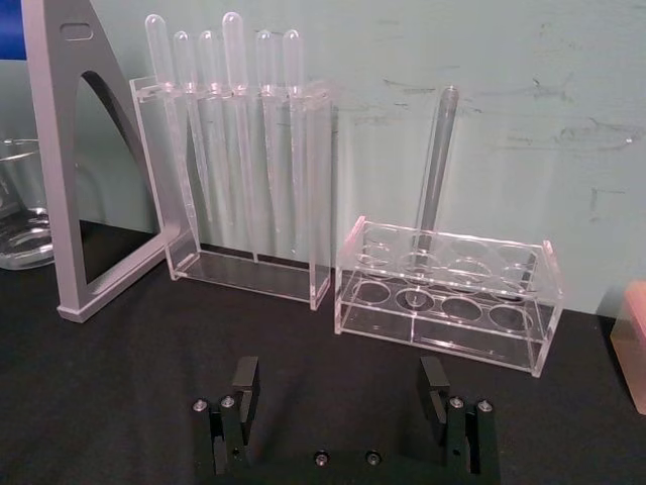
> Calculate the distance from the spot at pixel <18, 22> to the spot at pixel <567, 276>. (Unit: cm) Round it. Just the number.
48
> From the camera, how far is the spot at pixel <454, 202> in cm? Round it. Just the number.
34
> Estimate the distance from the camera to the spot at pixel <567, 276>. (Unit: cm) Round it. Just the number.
34
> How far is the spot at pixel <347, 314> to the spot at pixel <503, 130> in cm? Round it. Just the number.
19
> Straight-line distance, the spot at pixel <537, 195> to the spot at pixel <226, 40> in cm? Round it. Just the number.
27
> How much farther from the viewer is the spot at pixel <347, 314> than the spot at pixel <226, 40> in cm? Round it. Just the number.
5
